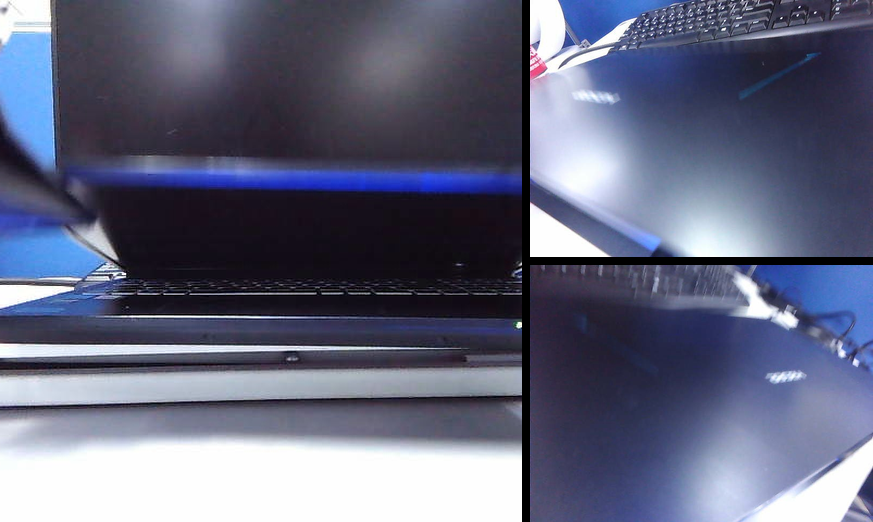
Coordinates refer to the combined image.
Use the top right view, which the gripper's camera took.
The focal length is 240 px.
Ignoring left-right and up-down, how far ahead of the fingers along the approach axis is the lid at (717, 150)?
About 6.8 cm
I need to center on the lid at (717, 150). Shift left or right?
Right
